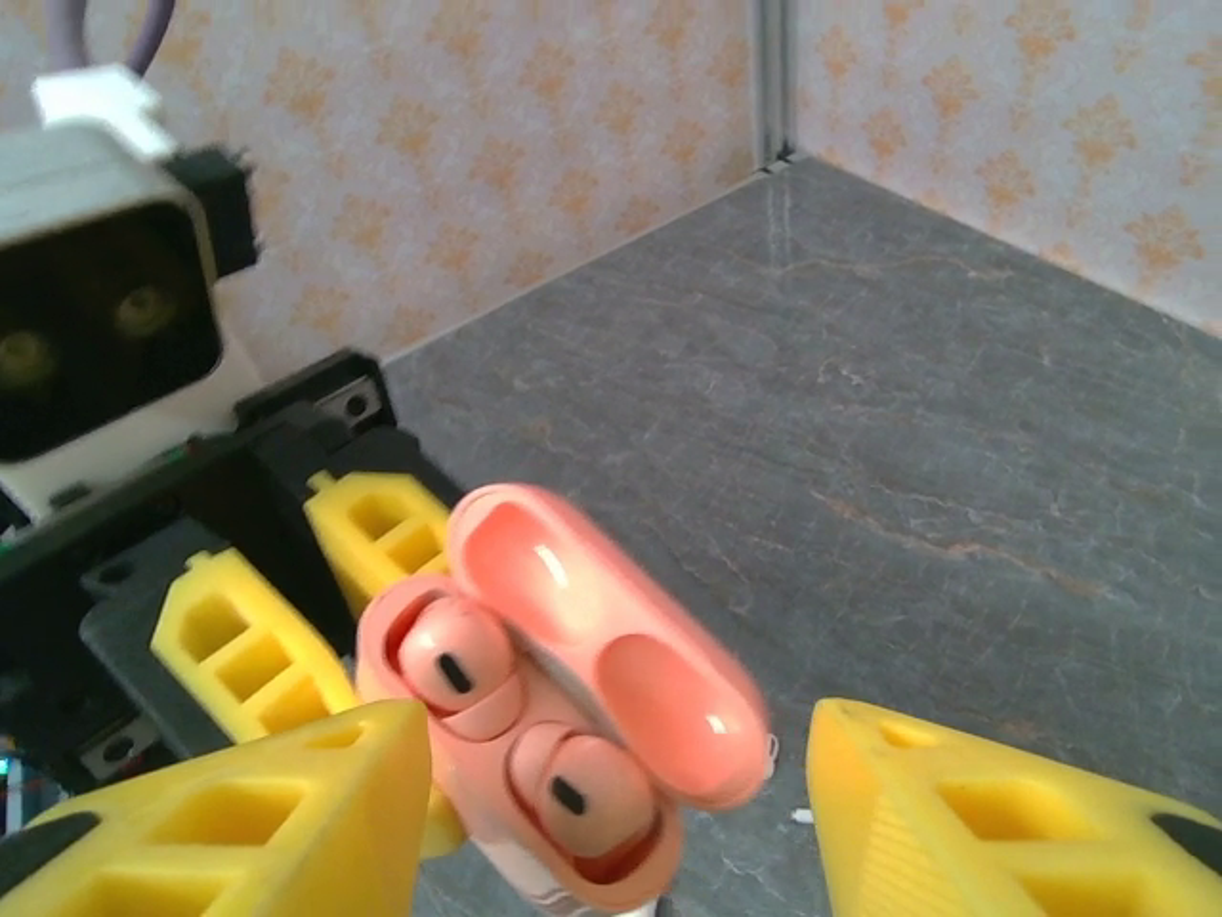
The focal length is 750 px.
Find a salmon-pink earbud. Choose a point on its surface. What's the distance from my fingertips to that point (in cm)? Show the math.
Where the fingertips would meet: at (621, 733), depth ≈ 9.3 cm
Salmon-pink earbud: at (455, 654), depth ≈ 10.6 cm
Ahead = object depth - fingertip depth = 10.6 - 9.3 = 1.3 cm
Right of the fingertips ≈ -2.4 cm
Down from the fingertips ≈ -0.6 cm
Straight-line distance = √(ahead² + right² + down²) = √(1.3² + (-2.4)² + (-0.6)²) = 2.8 cm
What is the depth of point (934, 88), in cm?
67.4
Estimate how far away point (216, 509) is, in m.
0.154
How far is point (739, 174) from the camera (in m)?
0.893
